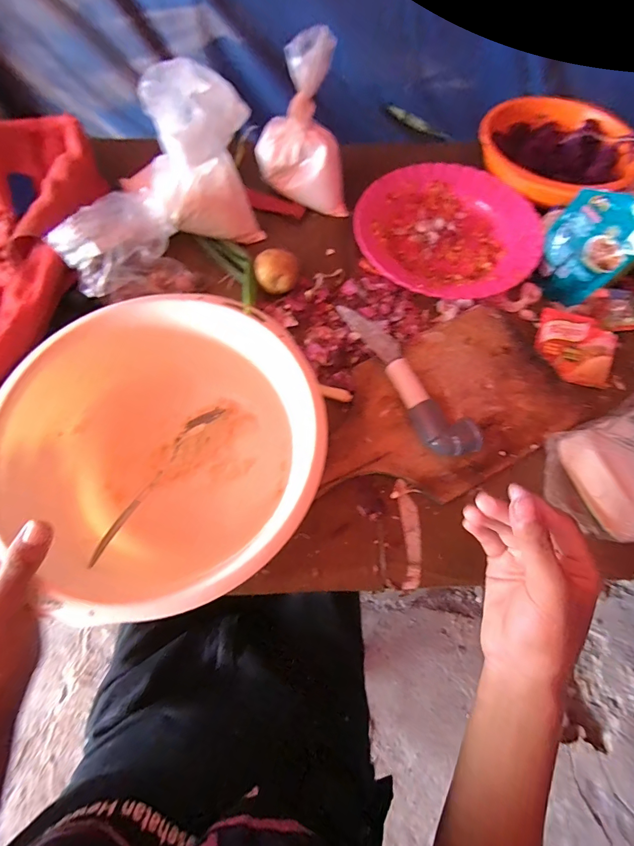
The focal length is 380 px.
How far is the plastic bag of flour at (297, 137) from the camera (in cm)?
44.7
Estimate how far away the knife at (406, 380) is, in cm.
38.6
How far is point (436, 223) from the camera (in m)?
0.458
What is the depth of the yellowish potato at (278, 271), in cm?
43.8
